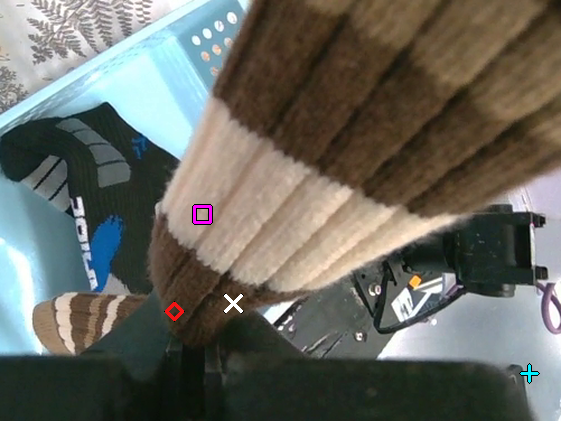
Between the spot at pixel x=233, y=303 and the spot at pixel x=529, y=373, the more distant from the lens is the spot at pixel x=529, y=373.
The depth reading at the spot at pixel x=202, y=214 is 0.069m.
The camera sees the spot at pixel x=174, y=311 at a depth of 0.081m.
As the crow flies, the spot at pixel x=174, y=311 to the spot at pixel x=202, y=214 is 0.021m.
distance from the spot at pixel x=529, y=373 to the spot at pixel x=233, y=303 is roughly 0.852m
